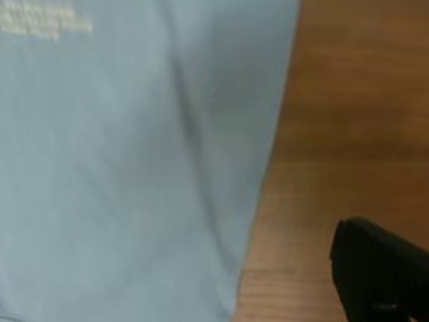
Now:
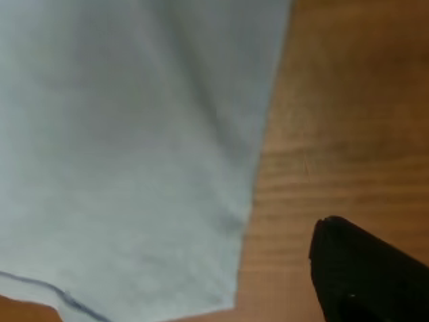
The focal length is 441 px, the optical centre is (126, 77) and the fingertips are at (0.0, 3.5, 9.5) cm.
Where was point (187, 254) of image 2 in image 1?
out of view
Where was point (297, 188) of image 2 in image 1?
[264, 296]
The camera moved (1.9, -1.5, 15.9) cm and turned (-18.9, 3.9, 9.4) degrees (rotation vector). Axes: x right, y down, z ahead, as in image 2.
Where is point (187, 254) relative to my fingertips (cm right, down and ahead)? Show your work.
Match in image 1: out of view, so can't triangulate
Depth ~ 20.4 cm
Right of the camera = (x - centre x) * depth / focal length = (187 - 126) * 20.4 / 441 = 2.8 cm
Down from the camera = (y - centre y) * depth / focal length = (254 - 77) * 20.4 / 441 = 8.2 cm
From the fingertips = (right, down, depth) - fingertips = (2.8, 8.2, 20.4) - (0.0, 3.5, 9.5) = (2.8, 4.7, 10.9) cm
Would closing now pinch that exact spot? no
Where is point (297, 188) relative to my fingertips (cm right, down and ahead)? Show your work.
Match in image 1: (264, 296)
Lens distortion: small
Without the rotation = (264, 296) rotated by (18.9, -3.9, -9.4) degrees = (240, 114)
Disparity in y = 114 - 188 = -74 px
Pixels from centre = 114 - 77 = 37 px
Depth = (focal length * move down - pixels from centre * move ahead) / disparity = (441 * (-1.5) - 37 * 15.9) / (-74) = (-661.5 - 588.3) / (-74) = -1249.8 / (-74) = 16.9 cm
Right of the camera = (x - centre x) * depth / focal length = (297 - 126) * 16.9 / 441 = 6.6 cm
Down from the camera = (y - centre y) * depth / focal length = (188 - 77) * 16.9 / 441 = 4.3 cm
From the fingertips = (right, down, depth) - fingertips = (6.6, 4.3, 16.9) - (0.0, 3.5, 9.5) = (6.6, 0.8, 7.4) cm
Would closing now pinch that exact spot? no
